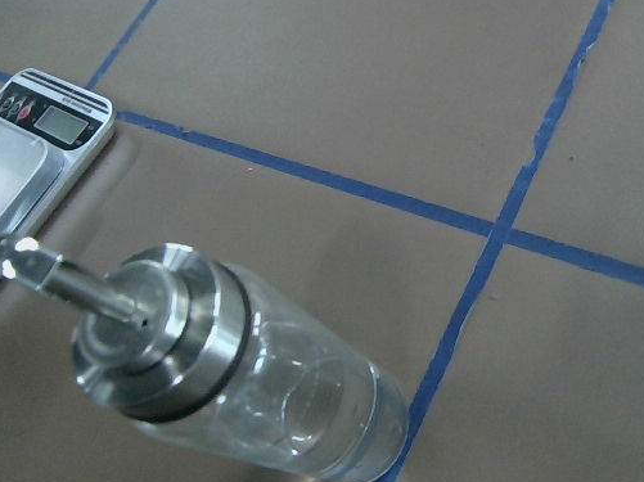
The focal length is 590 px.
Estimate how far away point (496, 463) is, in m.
0.283
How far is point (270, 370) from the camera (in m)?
0.193
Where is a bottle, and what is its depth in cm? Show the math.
Pixel: (189, 345)
Edges: (161, 438), (227, 265)
Size in pixels = sqrt((227 - 161)^2 + (438 - 265)^2) = 185 px
Physical size: about 5.5 cm
Distance from the camera = focal length * physical size / size in pixels = 590 * 5.5 / 185 = 17.5 cm
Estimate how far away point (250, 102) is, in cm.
44.5
